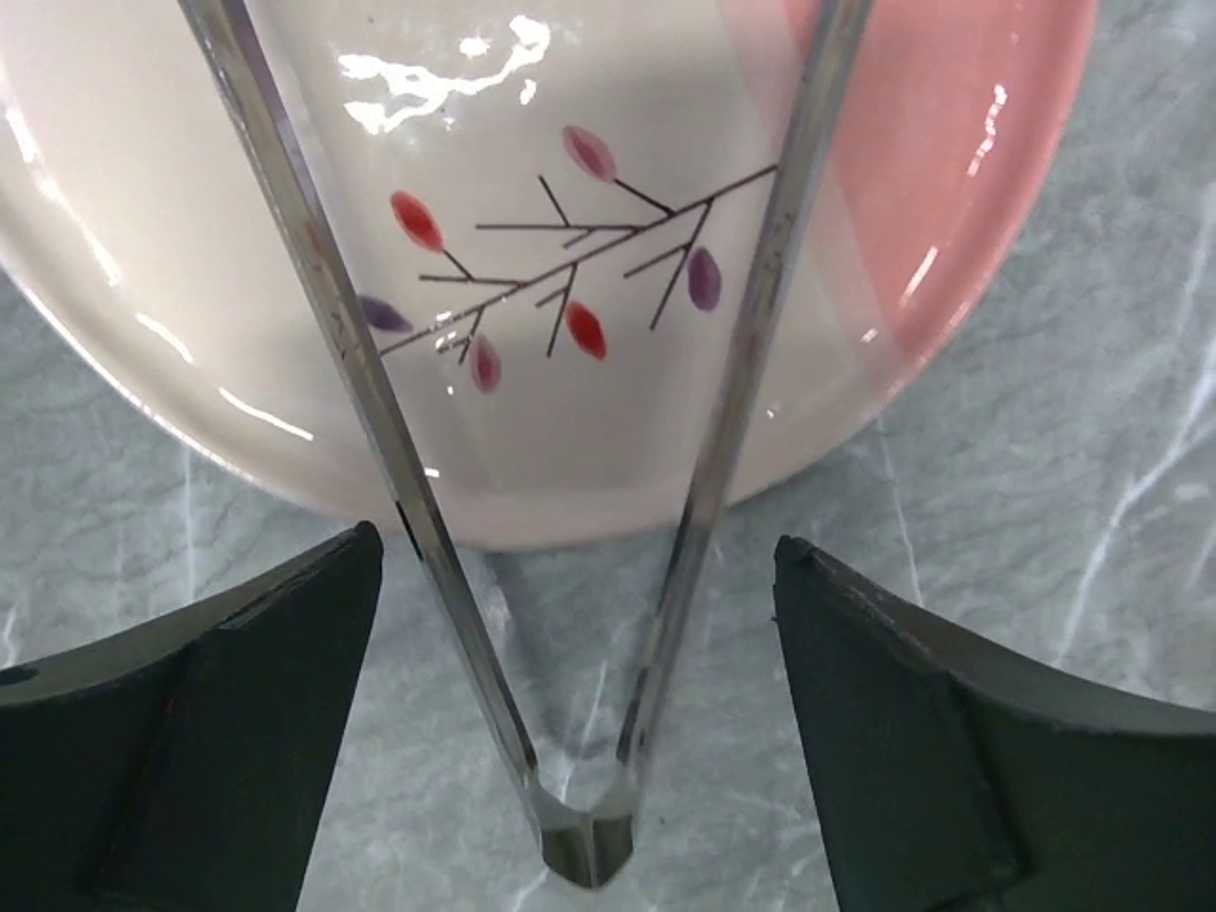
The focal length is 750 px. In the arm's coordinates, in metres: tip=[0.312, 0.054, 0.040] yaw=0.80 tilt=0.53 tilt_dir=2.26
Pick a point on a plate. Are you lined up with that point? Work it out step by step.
Plate: at (950, 228)
Going straight down, the gripper lands at: (574, 507)
Gap right in the image ≈ 0.077 m
Gap up in the image ≈ 0.061 m
Image right, in the arm's axes = (cos(yaw), sin(yaw)) = (cos(0.80), sin(0.80)) = (0.697, 0.717)
Image up, in the arm's axes = (-sin(yaw), cos(yaw)) = (-0.717, 0.697)
Move = gap right × image right + gap up × image up = 0.077 × (0.697, 0.717) + 0.061 × (-0.717, 0.697) = (0.010, 0.098) m
Goal = tip + move = (0.312, 0.054) + (0.010, 0.098) = (0.322, 0.152) m
Distance to move = √(0.010² + 0.098²) = 0.099 m
Lined up (within 0.02 m)? 0.099 ≥ 0.02, so no
